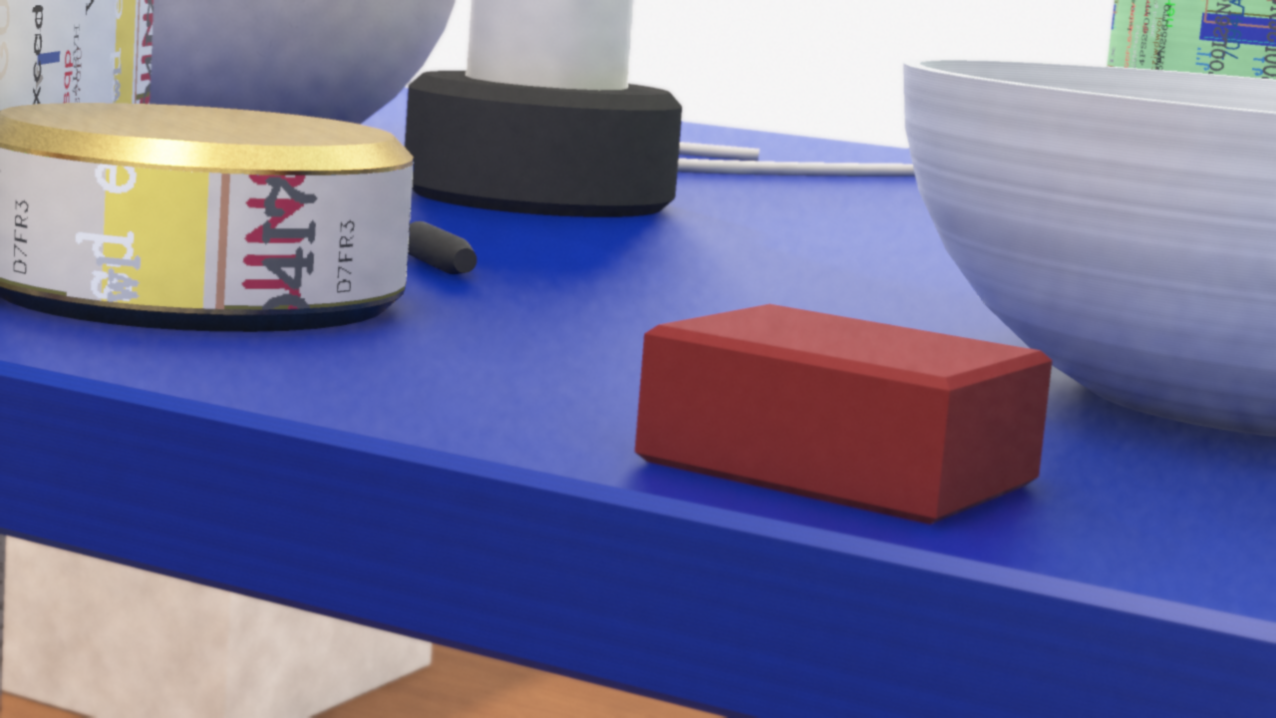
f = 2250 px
* **depth of the block at (843, 409):** 0.321 m
* **depth of the plug at (441, 248):** 0.508 m
* **depth of the can at (200, 216):** 0.410 m
* **depth of the spot at (963, 101):** 0.391 m
